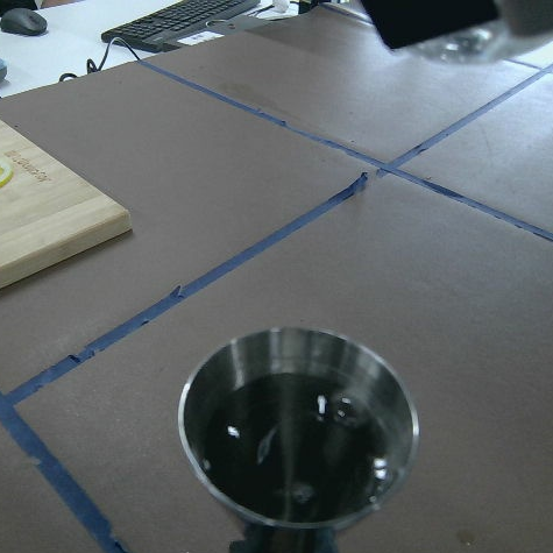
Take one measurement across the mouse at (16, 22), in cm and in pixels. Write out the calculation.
True size ~ 9.5 cm
Opposite edges: (0, 22), (45, 22)
Size in the image = 45 - 0 = 45 px
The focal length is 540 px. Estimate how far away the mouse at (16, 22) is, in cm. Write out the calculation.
Depth = focal length * true size / size in the image = 540 * 9.5 / 45 = 114.0 cm
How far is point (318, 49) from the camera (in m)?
0.79
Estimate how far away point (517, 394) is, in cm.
31.6
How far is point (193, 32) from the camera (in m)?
1.09
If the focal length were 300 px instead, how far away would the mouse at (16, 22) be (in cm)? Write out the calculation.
Depth = focal length * true size / size in the image = 300 * 9.5 / 45 = 63.3 cm
